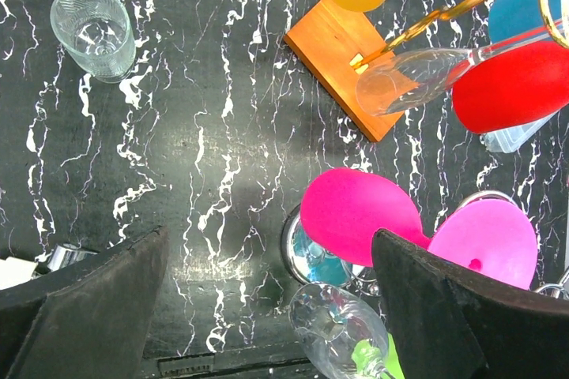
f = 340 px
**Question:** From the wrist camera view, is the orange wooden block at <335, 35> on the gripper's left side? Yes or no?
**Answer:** No

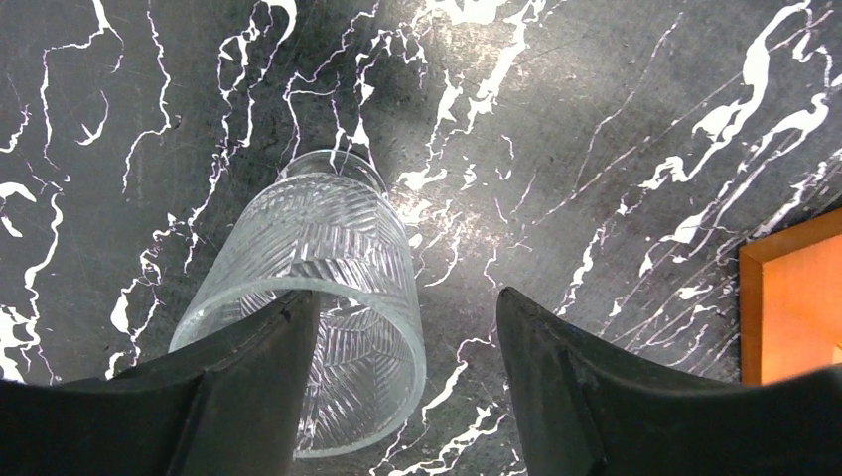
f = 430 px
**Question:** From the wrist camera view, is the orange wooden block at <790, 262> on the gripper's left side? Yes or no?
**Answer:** No

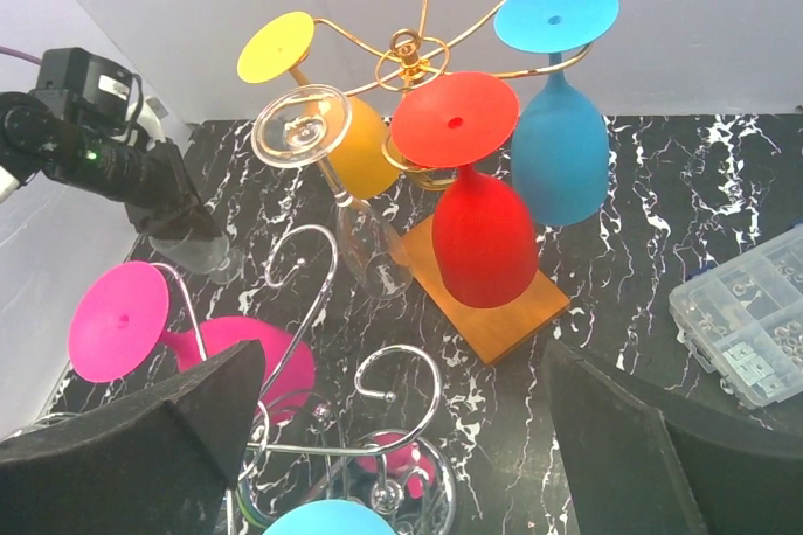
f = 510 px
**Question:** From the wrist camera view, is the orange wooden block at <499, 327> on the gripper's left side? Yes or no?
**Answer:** No

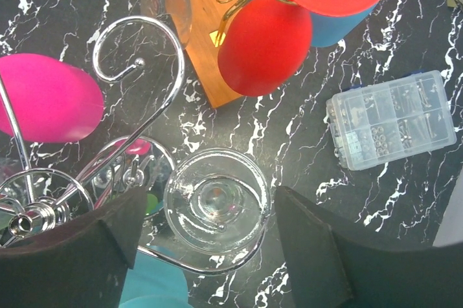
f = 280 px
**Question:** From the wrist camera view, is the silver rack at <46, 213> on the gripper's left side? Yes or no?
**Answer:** Yes

